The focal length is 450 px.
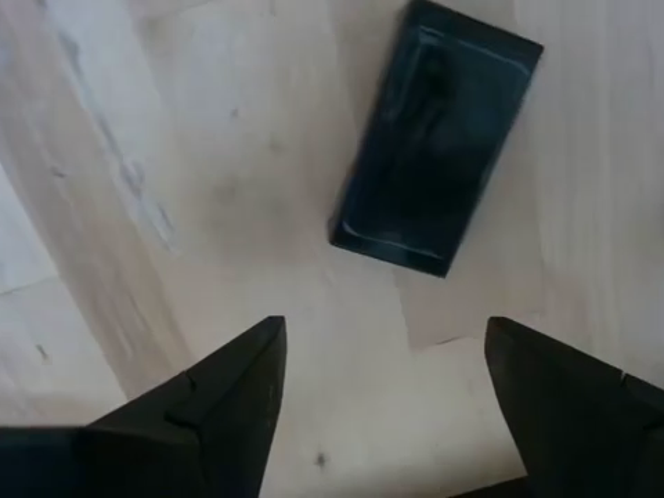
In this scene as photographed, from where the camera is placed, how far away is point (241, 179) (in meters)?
0.124

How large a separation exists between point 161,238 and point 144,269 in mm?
11

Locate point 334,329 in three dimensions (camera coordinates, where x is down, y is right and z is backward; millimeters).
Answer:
(26, 1, -143)

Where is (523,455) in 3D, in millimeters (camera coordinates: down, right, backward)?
(42, 39, -88)

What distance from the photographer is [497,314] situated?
0.470 ft

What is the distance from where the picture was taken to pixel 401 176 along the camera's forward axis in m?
0.112

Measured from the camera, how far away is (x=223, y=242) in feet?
0.427

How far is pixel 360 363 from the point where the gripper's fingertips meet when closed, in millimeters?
42

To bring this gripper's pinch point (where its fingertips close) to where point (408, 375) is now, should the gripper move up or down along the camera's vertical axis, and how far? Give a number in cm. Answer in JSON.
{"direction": "down", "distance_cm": 2.3}

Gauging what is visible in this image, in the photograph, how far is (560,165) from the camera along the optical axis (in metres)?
0.126

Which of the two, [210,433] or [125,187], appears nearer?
[210,433]

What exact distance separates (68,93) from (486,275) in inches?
4.96

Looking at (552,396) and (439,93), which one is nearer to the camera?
(552,396)

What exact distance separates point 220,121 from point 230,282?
0.153 feet

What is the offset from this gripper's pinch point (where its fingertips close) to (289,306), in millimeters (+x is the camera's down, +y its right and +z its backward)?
(-3, -26, -30)

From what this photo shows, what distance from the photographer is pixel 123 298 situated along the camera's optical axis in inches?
5.32

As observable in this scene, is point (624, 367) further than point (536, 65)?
Yes

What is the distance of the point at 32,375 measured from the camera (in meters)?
0.143

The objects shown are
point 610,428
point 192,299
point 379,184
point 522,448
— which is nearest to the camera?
point 610,428

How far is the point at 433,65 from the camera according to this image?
0.103 metres

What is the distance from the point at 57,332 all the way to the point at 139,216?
0.157ft

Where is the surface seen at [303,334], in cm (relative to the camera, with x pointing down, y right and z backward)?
(2.7, -0.9, -14.2)

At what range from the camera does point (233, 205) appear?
12.6cm

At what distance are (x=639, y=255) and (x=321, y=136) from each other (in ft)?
0.349

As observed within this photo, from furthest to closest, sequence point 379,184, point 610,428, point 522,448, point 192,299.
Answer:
1. point 192,299
2. point 379,184
3. point 522,448
4. point 610,428

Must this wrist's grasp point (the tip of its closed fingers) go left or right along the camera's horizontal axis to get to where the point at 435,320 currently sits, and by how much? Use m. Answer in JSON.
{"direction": "right", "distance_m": 0.020}

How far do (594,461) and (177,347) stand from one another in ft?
0.383
